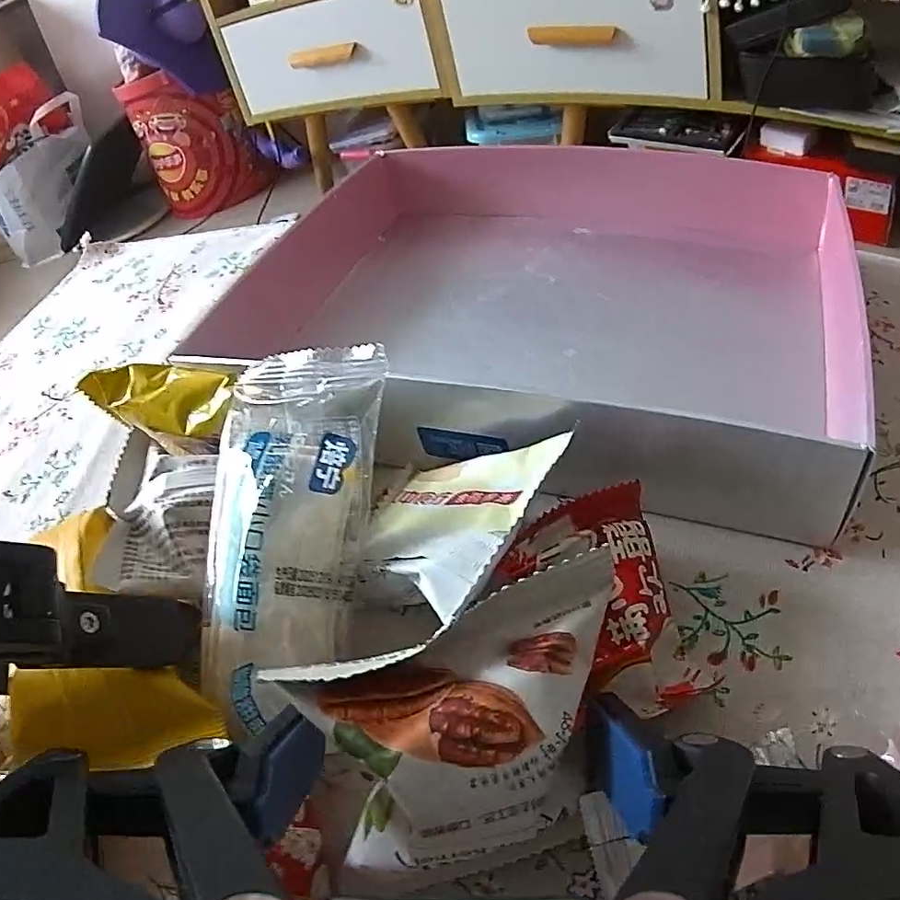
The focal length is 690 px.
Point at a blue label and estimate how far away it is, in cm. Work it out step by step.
Location: (337, 452)
Edge pixels: (323, 494), (342, 435)
Size in pixels = sqrt((342 - 323)^2 + (494 - 435)^2) = 62 px
Real size: about 1.7 cm
Depth = focal length * real size / size in pixels = 690 * 1.7 / 62 = 18.9 cm
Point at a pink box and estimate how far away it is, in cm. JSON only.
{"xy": [669, 306], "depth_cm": 28.0}
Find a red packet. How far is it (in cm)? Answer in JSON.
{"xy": [607, 518], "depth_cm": 17.9}
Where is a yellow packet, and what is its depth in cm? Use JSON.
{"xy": [178, 406], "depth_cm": 21.9}
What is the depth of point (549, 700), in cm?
12.9
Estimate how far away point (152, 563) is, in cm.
19.4
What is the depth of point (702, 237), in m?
0.305
